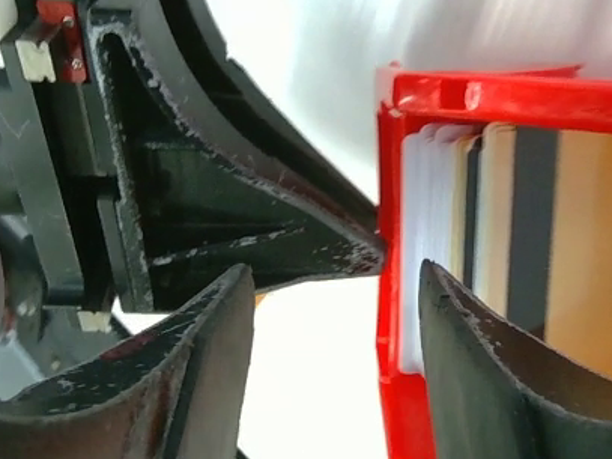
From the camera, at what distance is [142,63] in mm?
134

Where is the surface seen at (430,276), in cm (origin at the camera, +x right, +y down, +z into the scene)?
(2.9, 1.1, 13.4)

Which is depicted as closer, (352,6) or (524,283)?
(524,283)

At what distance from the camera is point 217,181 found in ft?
0.573

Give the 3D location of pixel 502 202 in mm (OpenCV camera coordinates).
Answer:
(56, -8, 164)

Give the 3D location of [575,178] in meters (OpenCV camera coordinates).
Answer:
(0.075, -0.014, 0.157)

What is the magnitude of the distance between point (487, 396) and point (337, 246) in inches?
4.62

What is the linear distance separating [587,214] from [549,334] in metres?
0.038

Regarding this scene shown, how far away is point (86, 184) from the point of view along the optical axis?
0.162 metres

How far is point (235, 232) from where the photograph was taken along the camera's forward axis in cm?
18.6

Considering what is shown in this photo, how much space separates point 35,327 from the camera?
52.1 cm

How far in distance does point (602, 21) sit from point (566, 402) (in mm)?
152

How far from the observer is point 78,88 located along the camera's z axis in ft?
0.468

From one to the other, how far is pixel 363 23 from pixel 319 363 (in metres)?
0.167

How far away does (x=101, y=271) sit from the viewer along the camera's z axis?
17.8 cm

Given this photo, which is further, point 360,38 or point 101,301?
point 360,38

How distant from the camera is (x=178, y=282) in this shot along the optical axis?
0.191 m

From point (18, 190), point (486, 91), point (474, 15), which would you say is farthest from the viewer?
point (474, 15)

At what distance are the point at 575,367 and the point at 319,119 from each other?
0.196 metres

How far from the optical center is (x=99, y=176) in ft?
0.525

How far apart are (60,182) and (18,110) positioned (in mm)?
22

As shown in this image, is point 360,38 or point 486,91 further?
point 360,38

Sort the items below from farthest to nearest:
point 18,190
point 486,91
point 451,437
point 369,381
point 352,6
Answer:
point 369,381 > point 352,6 > point 18,190 > point 486,91 > point 451,437
